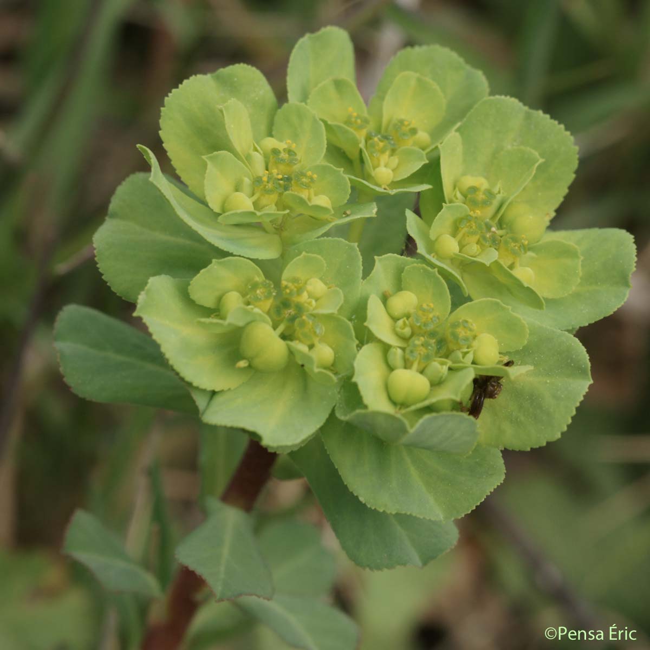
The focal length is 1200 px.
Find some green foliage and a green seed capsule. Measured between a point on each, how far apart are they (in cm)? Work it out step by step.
Green foliage: at (115, 362), depth ≈ 9.5 cm
Green seed capsule: at (263, 348), depth ≈ 8.1 cm
Difference in the image plane ≈ 1.3 cm
Depth difference = 9.5 - 8.1 = 1.4 cm
Total distance = √(difference in the image plane² + depth difference²) = √(1.3² + 1.4²) = 1.9 cm
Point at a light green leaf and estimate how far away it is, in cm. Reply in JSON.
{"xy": [410, 473], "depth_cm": 8.5}
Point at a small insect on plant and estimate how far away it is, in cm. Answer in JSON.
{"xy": [485, 390], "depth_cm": 8.3}
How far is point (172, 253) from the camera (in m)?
0.09
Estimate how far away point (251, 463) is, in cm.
9.3
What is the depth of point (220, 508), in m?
0.09
